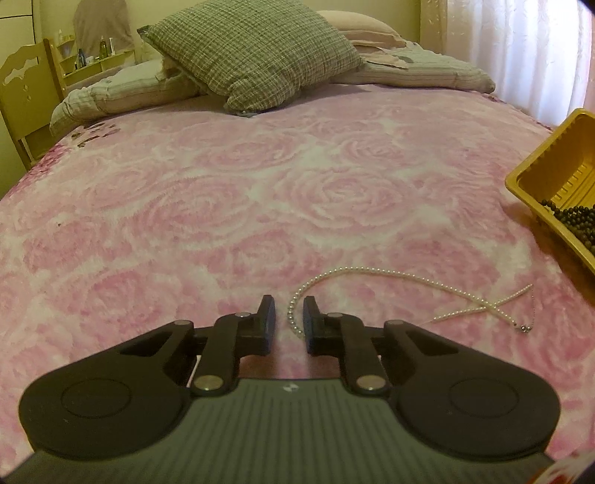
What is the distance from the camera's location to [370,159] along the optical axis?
0.327 meters

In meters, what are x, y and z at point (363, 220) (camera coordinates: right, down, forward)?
(0.062, -0.013, 0.232)

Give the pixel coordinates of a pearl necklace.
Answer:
(372, 271)

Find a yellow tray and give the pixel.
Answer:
(550, 178)

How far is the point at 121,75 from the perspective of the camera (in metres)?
0.653

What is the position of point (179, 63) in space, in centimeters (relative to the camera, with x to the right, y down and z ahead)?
(-24.6, -37.9, 49.0)

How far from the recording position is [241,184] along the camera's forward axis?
0.921 ft

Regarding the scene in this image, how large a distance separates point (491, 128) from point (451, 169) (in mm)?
343

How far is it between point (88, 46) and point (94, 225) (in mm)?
1939

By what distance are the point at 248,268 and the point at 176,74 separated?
0.667 metres

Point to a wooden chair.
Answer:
(22, 96)

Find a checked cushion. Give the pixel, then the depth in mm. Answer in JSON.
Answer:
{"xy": [252, 52], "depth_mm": 459}

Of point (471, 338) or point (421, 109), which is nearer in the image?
point (471, 338)

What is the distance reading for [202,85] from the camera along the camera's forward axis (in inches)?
19.66

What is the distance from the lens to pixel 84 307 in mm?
154

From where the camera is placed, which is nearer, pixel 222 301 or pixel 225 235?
pixel 222 301

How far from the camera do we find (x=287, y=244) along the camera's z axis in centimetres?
21.0

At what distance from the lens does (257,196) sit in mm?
263

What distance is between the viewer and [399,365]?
0.073m

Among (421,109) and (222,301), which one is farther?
(421,109)

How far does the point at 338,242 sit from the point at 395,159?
183 millimetres
